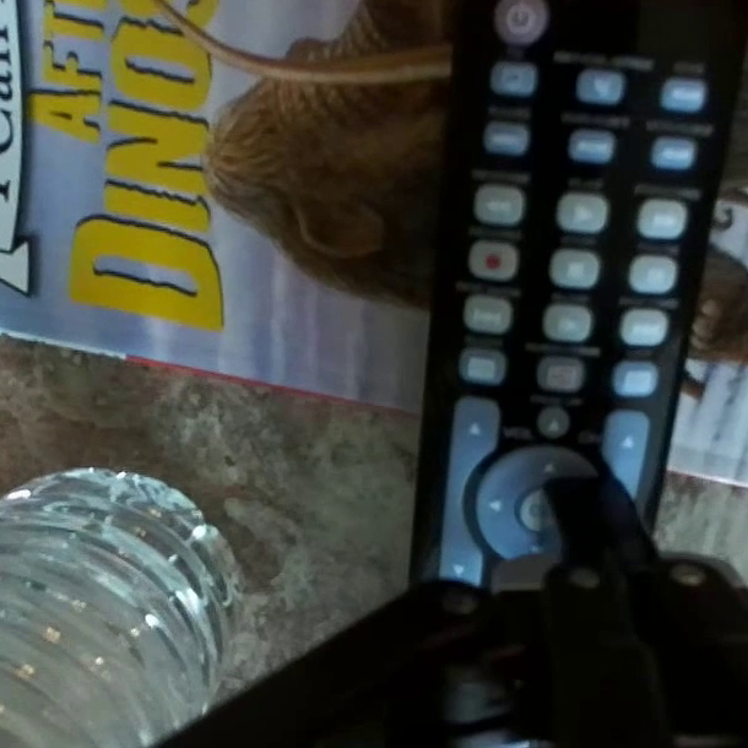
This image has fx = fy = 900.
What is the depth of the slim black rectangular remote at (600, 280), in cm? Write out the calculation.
Actual size ≈ 4.7 cm
Endpoints: (437, 265), (698, 289)
Size in the image = sqrt((698 - 437)^2 + (289 - 265)^2) = 262 px
Depth = focal length * actual size / size in the image = 900 * 4.7 / 262 = 16.1 cm
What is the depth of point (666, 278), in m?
0.16
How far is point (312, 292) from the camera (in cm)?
19.2
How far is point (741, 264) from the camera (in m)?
0.18
